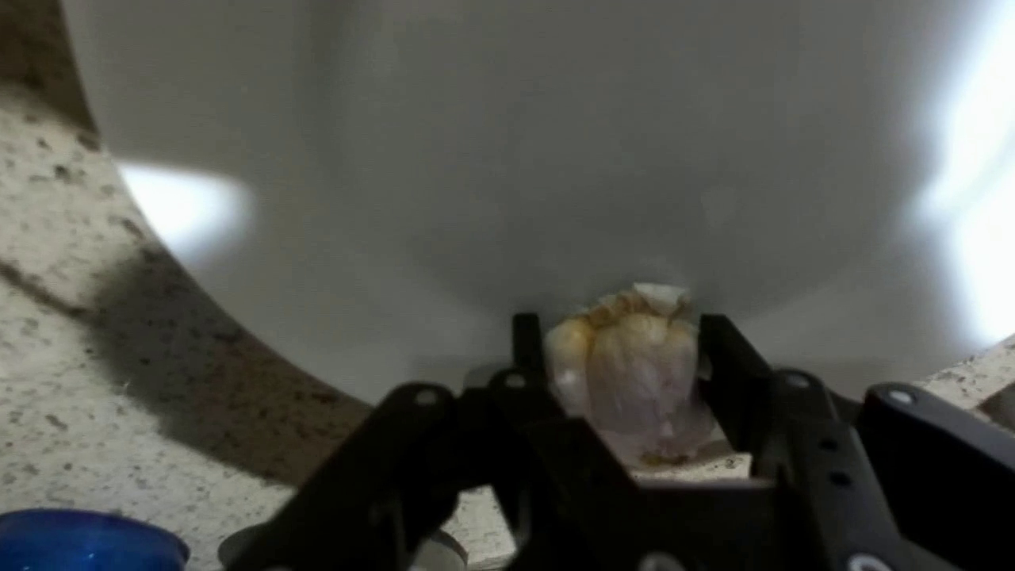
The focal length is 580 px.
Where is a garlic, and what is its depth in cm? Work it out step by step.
Position in the image: (643, 380)
Edges: (613, 294), (641, 464)
Span in the image = sqrt((641 - 613)^2 + (464 - 294)^2) = 172 px
Physical span: about 4.5 cm
Depth = focal length * physical span / span in the image = 580 * 4.5 / 172 = 15.2 cm
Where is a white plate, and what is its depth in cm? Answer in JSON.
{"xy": [475, 175], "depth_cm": 13.0}
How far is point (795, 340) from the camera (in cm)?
17.3
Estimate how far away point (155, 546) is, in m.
0.279
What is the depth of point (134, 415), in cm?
20.8
